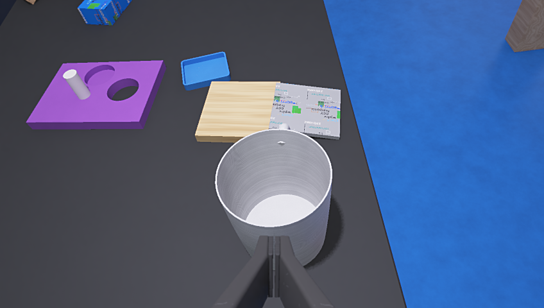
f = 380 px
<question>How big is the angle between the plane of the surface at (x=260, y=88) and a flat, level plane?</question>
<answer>0 deg.</answer>
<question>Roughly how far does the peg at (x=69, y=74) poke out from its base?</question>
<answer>4 centimeters.</answer>
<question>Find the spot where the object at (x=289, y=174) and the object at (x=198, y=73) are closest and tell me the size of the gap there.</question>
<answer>18 centimeters.</answer>
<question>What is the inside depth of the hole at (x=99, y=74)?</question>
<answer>1 centimeter.</answer>
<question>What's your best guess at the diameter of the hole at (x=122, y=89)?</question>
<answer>5 centimeters.</answer>
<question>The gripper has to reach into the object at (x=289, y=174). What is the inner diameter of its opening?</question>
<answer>9 centimeters.</answer>
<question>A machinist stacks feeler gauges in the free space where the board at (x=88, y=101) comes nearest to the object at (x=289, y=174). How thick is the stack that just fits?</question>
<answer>20 centimeters.</answer>
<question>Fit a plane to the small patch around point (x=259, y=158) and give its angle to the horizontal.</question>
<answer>88 deg.</answer>
